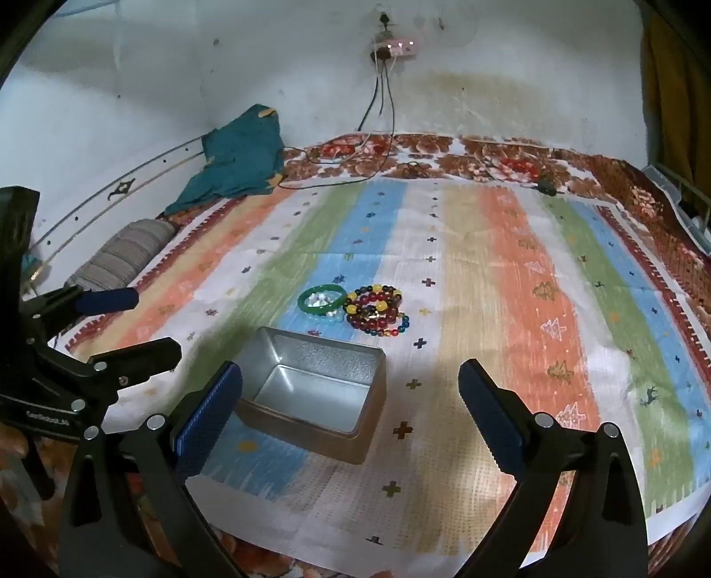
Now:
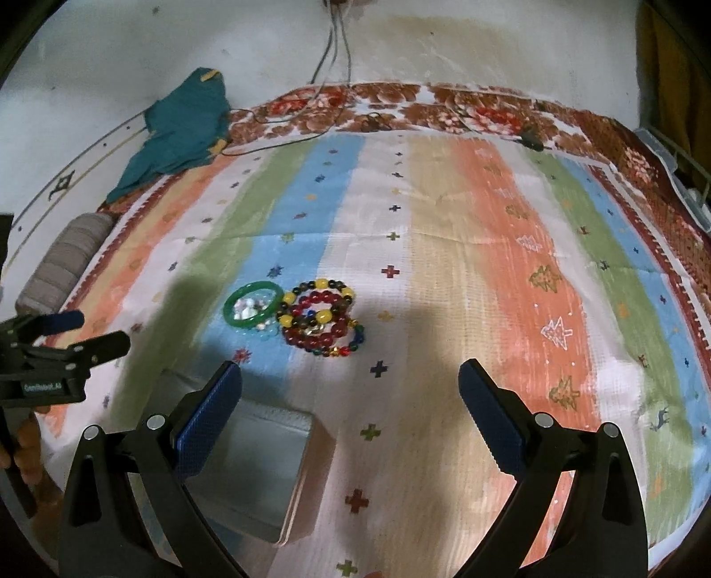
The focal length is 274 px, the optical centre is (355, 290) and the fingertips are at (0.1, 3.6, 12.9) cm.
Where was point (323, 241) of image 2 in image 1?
[377, 260]
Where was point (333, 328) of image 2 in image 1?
[388, 315]
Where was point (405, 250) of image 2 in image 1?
[440, 269]
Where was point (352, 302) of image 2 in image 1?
[401, 300]
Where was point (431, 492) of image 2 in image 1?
[459, 427]
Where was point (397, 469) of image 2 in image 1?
[433, 409]
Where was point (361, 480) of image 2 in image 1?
[407, 415]
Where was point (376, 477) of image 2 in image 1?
[417, 414]
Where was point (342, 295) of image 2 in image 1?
[394, 294]
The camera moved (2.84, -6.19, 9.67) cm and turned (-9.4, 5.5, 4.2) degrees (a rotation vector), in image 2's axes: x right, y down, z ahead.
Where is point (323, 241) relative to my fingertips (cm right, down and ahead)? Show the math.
In image 1: (377, 260)
Lens distortion: small
With the camera's turn undone = (377, 260) rotated by (9.4, -5.5, -4.2) degrees = (347, 213)
Parallax in y = 213 − 241 = -28 px
Pixels from centre = 213 − 290 = -77 px
Depth = (focal length × move down − pixels from centre × move ahead) / parallax = (274 × (-6.19) − (-77) × 9.67) / (-28) = (-1696.06 − (-744.59)) / (-28) = -951.47 / (-28) = 34.0 cm
Right of the camera = (x − centre x) × depth / focal length = (323 − 355) × 34.0 / 274 = -4.0 cm
Down from the camera = (y − centre y) × depth / focal length = (241 − 290) × 34.0 / 274 = -6.1 cm
From the fingertips = (right, down, depth) − fingertips = (-4.0, -6.1, 34.0) − (0.1, 3.6, 12.9) = (-4.1, -9.7, 21.1) cm
Would closing now pinch that exact spot? no
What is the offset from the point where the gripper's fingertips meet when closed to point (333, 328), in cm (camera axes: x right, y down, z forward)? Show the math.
In image 1: (388, 315)
Lens distortion: small
With the camera's turn undone = (388, 315) rotated by (9.4, -5.5, -4.2) degrees = (362, 268)
Parallax in y = 268 − 328 = -60 px
Pixels from centre = 268 − 290 = -22 px
Depth = (focal length × move down − pixels from centre × move ahead) / parallax = (274 × (-6.19) − (-22) × 9.67) / (-60) = (-1696.06 − (-212.74)) / (-60) = -1483.32 / (-60) = 24.7 cm
Right of the camera = (x − centre x) × depth / focal length = (333 − 355) × 24.7 / 274 = -2.0 cm
Down from the camera = (y − centre y) × depth / focal length = (328 − 290) × 24.7 / 274 = 3.4 cm
From the fingertips = (right, down, depth) − fingertips = (-2.0, 3.4, 24.7) − (0.1, 3.6, 12.9) = (-2.1, -0.2, 11.8) cm
Would closing now pinch that exact spot? no
